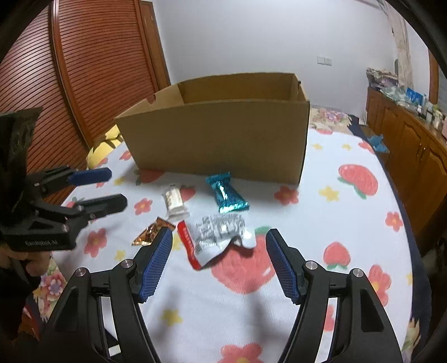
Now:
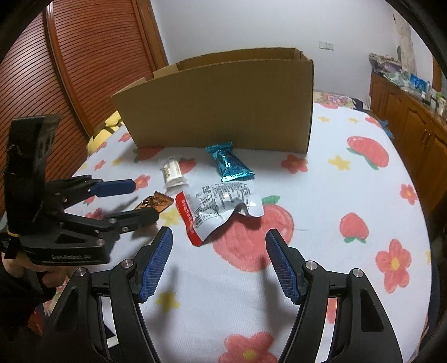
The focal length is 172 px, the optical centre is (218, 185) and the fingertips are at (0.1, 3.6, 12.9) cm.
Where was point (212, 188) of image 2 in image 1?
[211, 219]
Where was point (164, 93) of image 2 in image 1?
[167, 123]
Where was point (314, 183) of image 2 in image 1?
[303, 213]
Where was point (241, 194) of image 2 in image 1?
[237, 226]
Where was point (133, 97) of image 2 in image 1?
[136, 122]
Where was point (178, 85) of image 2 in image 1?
[180, 116]
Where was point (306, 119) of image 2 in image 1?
[300, 153]
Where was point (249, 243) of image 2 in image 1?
[243, 269]
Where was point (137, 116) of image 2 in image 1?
[140, 140]
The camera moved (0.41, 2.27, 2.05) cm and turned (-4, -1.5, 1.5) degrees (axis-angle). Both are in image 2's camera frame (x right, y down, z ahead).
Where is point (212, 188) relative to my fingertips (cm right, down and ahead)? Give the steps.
Match in image 1: (211, 219)
Lens distortion: small
Without the rotation = (211, 219) rotated by (4, 1.5, -1.5) degrees = (216, 207)
Parallax in y = 207 - 188 = 19 px
Pixels from centre = 207 - 185 = 22 px
Depth = (focal length · move down - pixels from centre · move ahead) / parallax = (172 · 2.27 - 22 · 2.05) / 19 = (390.44 - 45.1) / 19 = 345.34 / 19 = 18.2 cm
Right of the camera = (x - centre x) · depth / focal length = (212 - 218) · 18.2 / 172 = -0.6 cm
Down from the camera = (y - centre y) · depth / focal length = (188 - 185) · 18.2 / 172 = 0.3 cm
From the fingertips = (right, down, depth) - fingertips = (-0.6, 0.3, 18.2) - (0.1, 3.6, 12.9) = (-0.7, -3.3, 5.3) cm
Between the fingers? no
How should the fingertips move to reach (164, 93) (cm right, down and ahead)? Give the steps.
Match in image 1: (167, 123)
Lens distortion: too large to triangulate
Depth ≈ 20.0 cm
Right of the camera ≈ -7.4 cm
Down from the camera ≈ -12.4 cm
From the fingertips = (right, down, depth) - fingertips = (-7.4, -12.4, 20.0) - (0.1, 3.6, 12.9) = (-7.5, -16.0, 7.1) cm
Between the fingers? no
